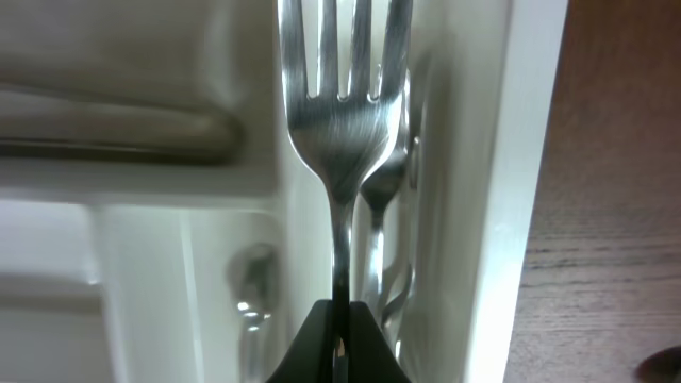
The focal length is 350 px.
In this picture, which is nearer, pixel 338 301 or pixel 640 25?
pixel 338 301

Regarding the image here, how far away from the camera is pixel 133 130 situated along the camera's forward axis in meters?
0.18

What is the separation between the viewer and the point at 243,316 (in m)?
0.20

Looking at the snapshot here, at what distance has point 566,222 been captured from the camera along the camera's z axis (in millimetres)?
174

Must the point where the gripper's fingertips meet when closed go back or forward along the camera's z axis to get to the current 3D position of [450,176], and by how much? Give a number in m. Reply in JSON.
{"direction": "forward", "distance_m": 0.072}

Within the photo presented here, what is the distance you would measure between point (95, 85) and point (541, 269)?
0.821 ft

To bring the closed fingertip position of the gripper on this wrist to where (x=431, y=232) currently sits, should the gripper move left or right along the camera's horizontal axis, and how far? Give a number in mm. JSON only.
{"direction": "right", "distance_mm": 48}

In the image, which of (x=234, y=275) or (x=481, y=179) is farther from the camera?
(x=234, y=275)

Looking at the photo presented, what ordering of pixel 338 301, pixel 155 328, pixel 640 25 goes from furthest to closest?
1. pixel 155 328
2. pixel 640 25
3. pixel 338 301

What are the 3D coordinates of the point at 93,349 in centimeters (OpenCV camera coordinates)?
(-15.4, 10.1, 21.6)

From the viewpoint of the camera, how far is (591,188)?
6.66 inches

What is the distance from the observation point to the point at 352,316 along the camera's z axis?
8.0 centimetres

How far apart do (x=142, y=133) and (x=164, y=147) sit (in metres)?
0.01

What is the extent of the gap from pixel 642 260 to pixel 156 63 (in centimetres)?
26.6

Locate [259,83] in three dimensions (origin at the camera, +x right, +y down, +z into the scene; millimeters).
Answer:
(-38, -52, 169)

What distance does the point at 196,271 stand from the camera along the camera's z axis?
198 mm

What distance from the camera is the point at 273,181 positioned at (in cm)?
18.1

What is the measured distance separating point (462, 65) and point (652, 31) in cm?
8.4

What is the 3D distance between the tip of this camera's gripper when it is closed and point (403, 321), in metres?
0.10

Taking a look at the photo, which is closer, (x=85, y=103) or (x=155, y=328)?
(x=85, y=103)

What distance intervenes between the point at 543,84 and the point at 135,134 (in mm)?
204

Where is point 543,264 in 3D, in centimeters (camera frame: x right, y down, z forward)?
(10.8, 3.9, 18.1)

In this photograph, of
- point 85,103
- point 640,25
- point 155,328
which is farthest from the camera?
point 155,328

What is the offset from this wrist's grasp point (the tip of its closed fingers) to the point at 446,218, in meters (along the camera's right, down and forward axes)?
(0.055, -0.021, 0.078)

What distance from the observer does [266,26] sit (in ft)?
0.53

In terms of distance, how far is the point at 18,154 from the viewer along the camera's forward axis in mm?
189

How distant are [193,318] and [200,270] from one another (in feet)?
0.11
